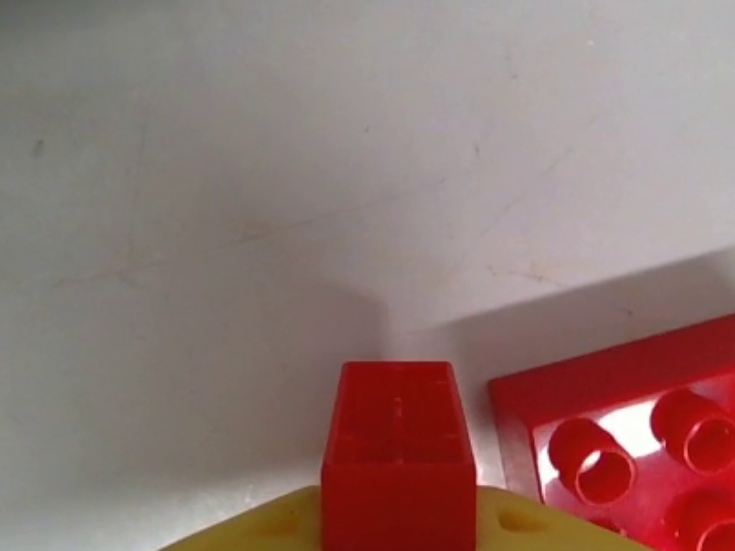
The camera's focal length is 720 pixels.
Find the distance between the studded red lego @ x=690, y=444 and the camera. Report lengths in centimetres. Number only.
Answer:
10.0
Camera distance of the narrow red lego @ x=393, y=455 (centimetres)? Number only.
Answer:
7.2
If I'm looking through this camera, how far away is pixel x=445, y=471 (centimetres)? Number only.
Answer:
6.9
At what distance from the camera does pixel x=135, y=311 appear (centimetres)? Number only.
Answer:
10.5
Guess how far pixel x=455, y=81 is from the lens. Report lengths in centimetres. Number only.
Answer:
10.5
camera to pixel x=301, y=97 distance pls
Report lengths in centimetres. Number only.
Answer:
10.3
distance pixel x=455, y=81 and the studded red lego @ x=690, y=444
Report lengths in centimetres. Number only.
Answer:
6.2
What is the Euclidean distance between the narrow red lego @ x=393, y=455 and pixel x=265, y=387 (centimetres)? Number only.
Answer:
4.2
